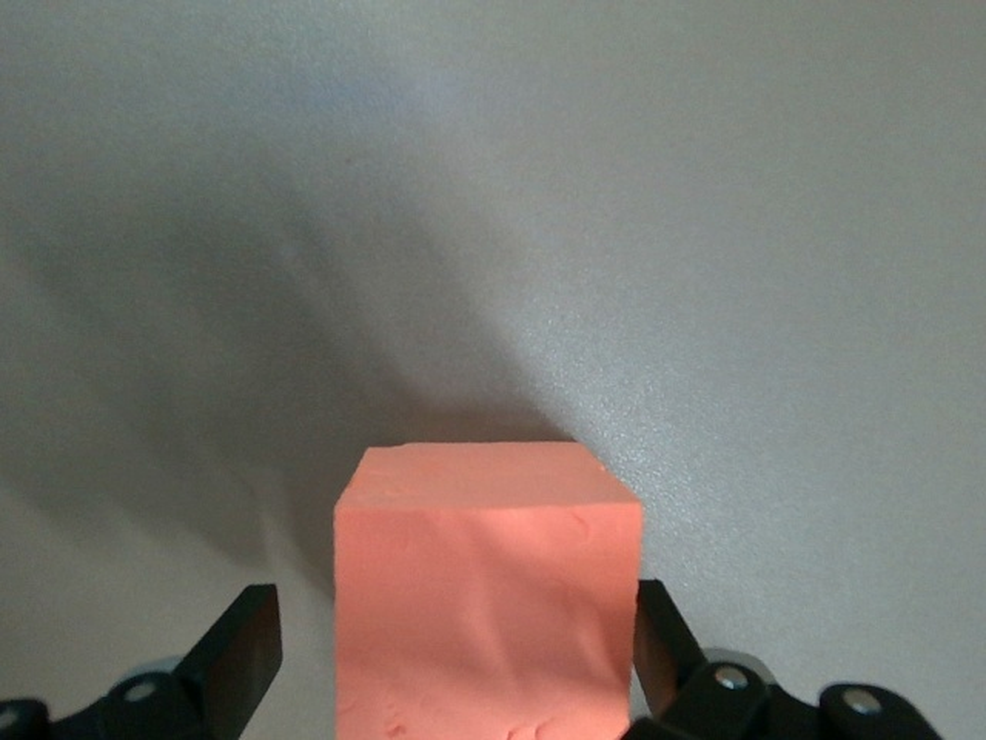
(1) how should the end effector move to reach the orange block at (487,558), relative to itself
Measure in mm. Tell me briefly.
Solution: Should be 9 mm right, 30 mm up and 47 mm back.
